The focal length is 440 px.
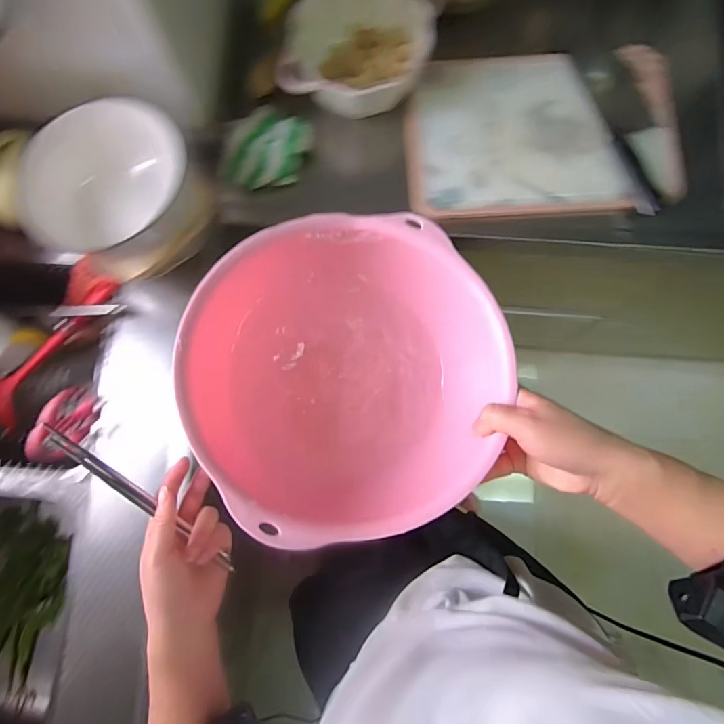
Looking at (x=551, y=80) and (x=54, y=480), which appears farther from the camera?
(x=551, y=80)

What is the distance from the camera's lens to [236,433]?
365 mm

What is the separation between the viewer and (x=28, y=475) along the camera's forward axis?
603 mm

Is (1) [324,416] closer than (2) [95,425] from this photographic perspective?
Yes

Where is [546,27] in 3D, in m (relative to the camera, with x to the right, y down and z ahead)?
(0.327, -0.589, 0.821)

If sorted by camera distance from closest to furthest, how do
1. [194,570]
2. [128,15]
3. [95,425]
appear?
1. [194,570]
2. [128,15]
3. [95,425]

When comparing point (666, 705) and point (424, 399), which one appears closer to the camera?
point (666, 705)

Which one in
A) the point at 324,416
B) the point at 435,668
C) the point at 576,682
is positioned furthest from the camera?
the point at 324,416

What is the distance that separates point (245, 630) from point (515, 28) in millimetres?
1435

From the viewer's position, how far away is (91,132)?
55.8cm

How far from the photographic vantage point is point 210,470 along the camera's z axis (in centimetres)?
29.8

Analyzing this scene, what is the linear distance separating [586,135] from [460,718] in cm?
72.5

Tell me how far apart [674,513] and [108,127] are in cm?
72.0

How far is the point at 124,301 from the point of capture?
621mm

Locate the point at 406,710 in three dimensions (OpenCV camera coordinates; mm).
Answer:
(27, 213, 256)

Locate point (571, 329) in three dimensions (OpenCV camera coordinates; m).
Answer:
(0.544, -0.080, 1.165)

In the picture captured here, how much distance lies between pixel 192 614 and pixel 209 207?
0.479 m

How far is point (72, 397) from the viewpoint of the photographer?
56.3 centimetres

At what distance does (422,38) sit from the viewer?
2.047 ft

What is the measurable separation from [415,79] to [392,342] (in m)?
0.426

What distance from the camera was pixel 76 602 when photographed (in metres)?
0.548

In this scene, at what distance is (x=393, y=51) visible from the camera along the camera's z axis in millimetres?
644

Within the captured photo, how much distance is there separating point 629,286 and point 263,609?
1260 millimetres
